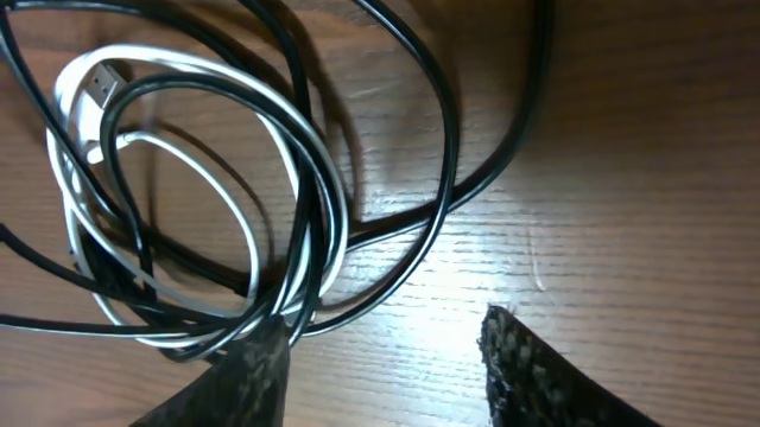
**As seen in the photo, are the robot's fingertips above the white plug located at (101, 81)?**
No.

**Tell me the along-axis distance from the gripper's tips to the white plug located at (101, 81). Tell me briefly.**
The white plug located at (101, 81) is 2.9 inches ahead.

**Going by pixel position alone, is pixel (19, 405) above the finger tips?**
No.

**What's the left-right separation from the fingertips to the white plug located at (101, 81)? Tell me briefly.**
Best guess: 4.0 inches to the left.

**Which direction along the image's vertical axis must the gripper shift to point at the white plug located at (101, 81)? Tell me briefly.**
Go up to aim at the white plug located at (101, 81).

